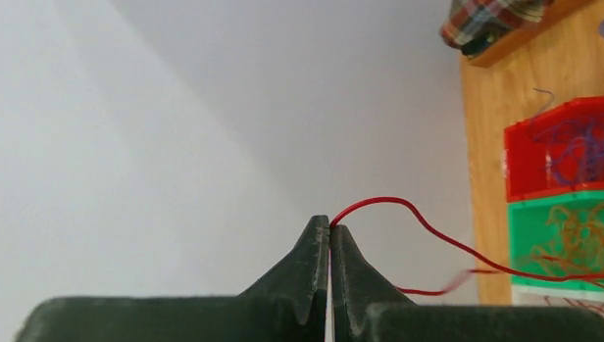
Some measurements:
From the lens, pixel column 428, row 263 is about 31 in away.
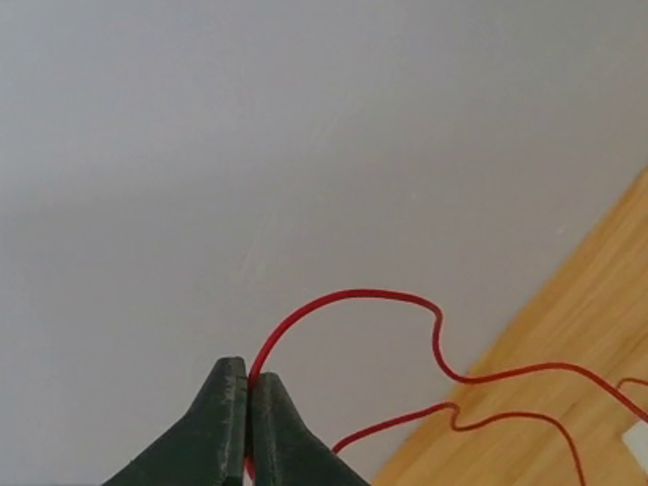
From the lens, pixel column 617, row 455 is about 18 in away.
